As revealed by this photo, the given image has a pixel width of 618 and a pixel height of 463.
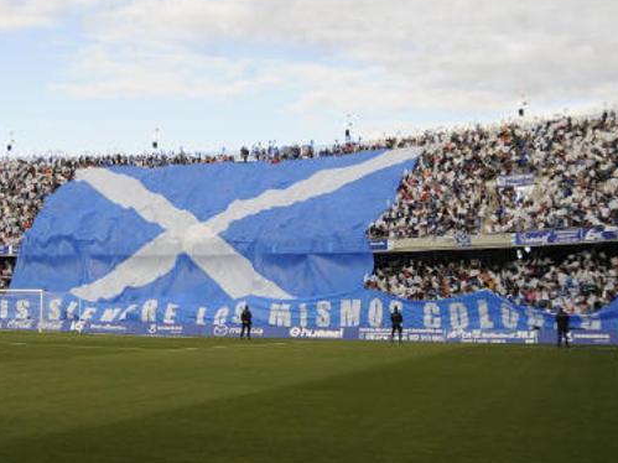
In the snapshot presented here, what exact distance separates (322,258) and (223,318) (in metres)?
8.89

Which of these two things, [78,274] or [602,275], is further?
[78,274]

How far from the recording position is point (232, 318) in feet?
159

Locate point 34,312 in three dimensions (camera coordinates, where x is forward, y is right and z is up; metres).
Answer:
(52.38, -17.59, -5.21)

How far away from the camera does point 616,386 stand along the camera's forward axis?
19162 mm

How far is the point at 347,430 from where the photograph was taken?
11.3m

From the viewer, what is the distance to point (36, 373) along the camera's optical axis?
62.2 ft

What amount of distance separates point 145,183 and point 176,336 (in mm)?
22747

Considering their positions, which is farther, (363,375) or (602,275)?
(602,275)

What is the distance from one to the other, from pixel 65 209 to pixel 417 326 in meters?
32.6

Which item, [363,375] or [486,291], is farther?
[486,291]

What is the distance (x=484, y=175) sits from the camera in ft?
180

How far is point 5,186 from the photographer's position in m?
68.3

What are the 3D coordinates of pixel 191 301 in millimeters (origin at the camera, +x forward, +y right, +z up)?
(52969, -7485, -4456)

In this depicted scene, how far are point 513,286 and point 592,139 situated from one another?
10.9 meters

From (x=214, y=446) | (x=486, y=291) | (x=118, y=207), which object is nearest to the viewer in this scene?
(x=214, y=446)

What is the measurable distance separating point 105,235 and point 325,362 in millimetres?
38274

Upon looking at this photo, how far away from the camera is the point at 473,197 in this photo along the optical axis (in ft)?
175

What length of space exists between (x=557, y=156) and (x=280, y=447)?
152ft

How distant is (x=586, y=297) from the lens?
44930 millimetres

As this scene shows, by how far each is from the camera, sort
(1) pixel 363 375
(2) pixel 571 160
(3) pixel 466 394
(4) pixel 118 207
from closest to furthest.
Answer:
1. (3) pixel 466 394
2. (1) pixel 363 375
3. (2) pixel 571 160
4. (4) pixel 118 207

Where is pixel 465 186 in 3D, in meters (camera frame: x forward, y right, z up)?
(54.64, 9.85, 2.88)

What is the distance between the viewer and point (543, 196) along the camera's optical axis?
51.3 meters
